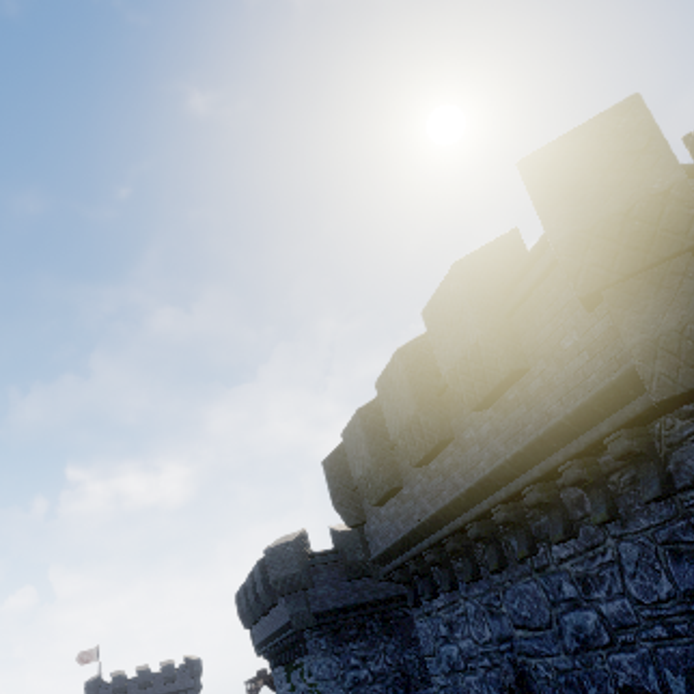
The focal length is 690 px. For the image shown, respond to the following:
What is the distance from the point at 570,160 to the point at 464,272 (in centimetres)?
229

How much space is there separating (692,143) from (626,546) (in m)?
5.26

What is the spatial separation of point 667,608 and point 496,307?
4318 millimetres

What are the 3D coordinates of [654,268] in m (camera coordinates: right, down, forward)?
(3.15, -0.76, 7.82)

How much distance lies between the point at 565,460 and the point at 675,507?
144cm

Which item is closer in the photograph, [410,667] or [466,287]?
[466,287]

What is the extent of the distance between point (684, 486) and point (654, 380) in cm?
137

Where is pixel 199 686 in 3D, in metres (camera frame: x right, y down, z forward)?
(-15.26, 35.12, 66.33)

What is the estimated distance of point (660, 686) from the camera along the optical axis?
335 inches

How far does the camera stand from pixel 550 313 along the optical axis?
9.14m

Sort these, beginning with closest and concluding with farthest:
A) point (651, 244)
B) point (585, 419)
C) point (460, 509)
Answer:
point (651, 244)
point (585, 419)
point (460, 509)

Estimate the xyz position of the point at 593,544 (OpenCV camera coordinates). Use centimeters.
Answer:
(324, 269, 945)

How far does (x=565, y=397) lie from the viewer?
8.98 meters

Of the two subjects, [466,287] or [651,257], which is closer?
[651,257]

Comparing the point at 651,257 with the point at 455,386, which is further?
the point at 455,386

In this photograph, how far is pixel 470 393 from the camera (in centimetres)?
1043

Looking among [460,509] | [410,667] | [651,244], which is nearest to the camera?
[651,244]

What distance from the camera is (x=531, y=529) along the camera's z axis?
35.3 feet

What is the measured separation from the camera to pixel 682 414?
26.2 ft

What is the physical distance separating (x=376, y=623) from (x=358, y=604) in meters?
1.11

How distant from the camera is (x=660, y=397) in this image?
756 cm

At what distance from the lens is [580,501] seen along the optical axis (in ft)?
31.6

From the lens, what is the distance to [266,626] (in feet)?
96.0
